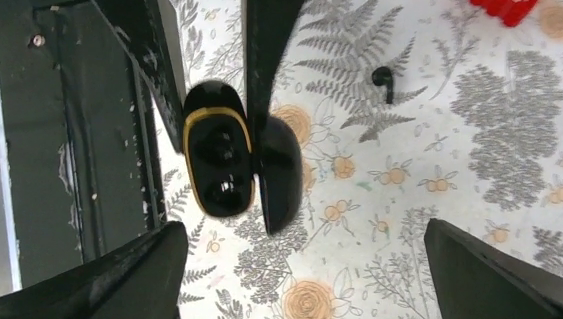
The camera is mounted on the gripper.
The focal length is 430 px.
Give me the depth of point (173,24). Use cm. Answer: ~15.4cm
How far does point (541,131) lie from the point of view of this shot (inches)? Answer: ~13.3in
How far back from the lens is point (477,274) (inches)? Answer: ~4.0in
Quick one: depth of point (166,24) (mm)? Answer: ~137mm
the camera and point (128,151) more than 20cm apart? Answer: Yes
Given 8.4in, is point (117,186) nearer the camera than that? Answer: No
